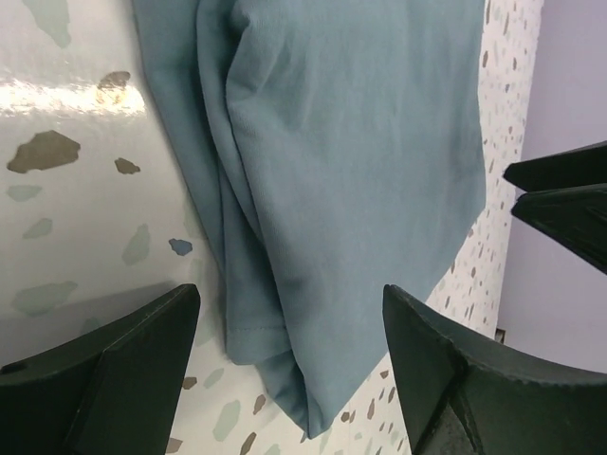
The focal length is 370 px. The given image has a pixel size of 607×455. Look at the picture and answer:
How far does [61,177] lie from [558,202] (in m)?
0.239

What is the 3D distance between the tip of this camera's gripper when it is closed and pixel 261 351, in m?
0.046

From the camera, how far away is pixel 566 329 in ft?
2.234

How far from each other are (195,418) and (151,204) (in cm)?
10.3

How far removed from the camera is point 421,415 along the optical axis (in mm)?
100

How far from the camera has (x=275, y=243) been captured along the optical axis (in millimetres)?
153

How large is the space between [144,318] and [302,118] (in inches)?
3.75

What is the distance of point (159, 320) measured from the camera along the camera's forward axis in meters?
0.108

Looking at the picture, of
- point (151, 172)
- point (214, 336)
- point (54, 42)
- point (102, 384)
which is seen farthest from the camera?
point (214, 336)

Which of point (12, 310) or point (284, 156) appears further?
point (284, 156)

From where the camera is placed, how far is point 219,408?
0.181 meters

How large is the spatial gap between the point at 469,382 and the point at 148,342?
80 millimetres

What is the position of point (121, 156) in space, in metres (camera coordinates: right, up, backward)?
(-0.064, 0.025, -0.125)

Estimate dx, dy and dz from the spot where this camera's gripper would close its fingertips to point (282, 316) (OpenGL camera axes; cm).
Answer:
(-0.5, -1.6, -2.6)

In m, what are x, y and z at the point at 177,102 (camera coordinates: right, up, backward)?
(-0.047, 0.046, -0.132)

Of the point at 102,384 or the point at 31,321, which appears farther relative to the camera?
the point at 31,321

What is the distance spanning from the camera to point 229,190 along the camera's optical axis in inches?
5.73

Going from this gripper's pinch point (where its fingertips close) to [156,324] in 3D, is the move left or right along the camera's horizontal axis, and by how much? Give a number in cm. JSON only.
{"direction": "left", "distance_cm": 3.6}

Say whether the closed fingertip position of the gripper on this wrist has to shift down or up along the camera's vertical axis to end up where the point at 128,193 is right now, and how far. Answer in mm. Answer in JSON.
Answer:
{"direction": "up", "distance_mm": 37}

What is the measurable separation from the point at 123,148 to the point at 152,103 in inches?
0.75

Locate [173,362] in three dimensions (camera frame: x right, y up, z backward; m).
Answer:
(-0.044, -0.043, -0.118)

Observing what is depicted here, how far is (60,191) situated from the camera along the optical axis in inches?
4.45

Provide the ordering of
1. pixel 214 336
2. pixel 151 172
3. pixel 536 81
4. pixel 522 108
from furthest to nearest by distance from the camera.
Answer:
pixel 536 81, pixel 522 108, pixel 214 336, pixel 151 172

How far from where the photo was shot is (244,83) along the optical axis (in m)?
0.125

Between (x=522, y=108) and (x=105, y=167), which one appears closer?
(x=105, y=167)

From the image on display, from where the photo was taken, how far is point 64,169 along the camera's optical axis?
11.3 centimetres

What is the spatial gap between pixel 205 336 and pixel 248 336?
1.9 cm
